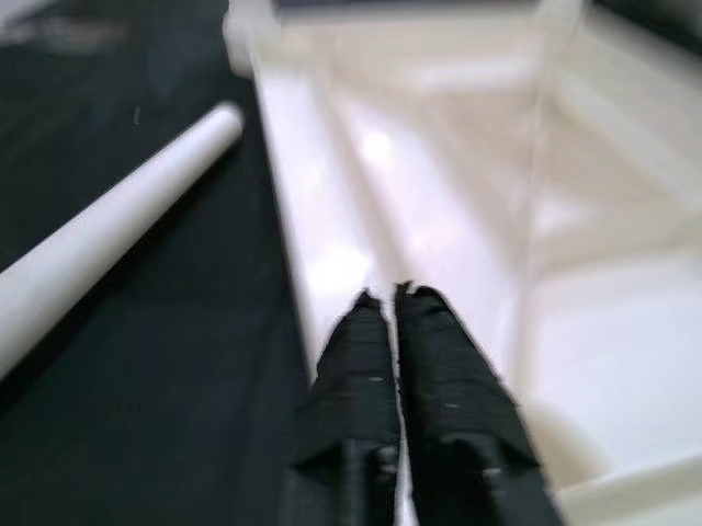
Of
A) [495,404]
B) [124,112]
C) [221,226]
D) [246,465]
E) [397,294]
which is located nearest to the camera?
[495,404]

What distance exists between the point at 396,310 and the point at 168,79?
1.324 feet

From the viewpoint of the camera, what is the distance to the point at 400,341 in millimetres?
80

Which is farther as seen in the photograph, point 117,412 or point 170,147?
point 170,147

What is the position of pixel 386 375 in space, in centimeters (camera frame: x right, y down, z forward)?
(0.5, 1.8, 6.8)

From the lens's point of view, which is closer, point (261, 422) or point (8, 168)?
point (261, 422)

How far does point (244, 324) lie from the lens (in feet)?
0.709

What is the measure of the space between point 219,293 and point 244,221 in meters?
0.057

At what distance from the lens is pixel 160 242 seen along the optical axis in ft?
0.833

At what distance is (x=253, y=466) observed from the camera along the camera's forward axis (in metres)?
0.169

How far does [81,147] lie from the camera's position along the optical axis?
1.059 ft

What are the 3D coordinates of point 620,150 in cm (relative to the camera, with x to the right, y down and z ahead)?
(17.4, -7.0, 28.4)

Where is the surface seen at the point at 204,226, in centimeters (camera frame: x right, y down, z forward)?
(-8.8, -1.9, 26.6)

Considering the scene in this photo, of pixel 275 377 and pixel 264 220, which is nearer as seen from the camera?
pixel 275 377

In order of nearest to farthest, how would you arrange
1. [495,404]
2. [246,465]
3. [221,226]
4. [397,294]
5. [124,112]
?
1. [495,404]
2. [397,294]
3. [246,465]
4. [221,226]
5. [124,112]

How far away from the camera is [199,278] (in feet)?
0.775

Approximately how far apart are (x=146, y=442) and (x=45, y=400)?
2.00 inches

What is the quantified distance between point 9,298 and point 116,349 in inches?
1.86

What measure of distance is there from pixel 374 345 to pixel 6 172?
1.099ft

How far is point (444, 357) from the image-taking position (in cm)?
6.9

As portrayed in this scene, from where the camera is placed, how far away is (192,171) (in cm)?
27.2

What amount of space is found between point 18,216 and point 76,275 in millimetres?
90

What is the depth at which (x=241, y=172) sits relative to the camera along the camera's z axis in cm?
30.5
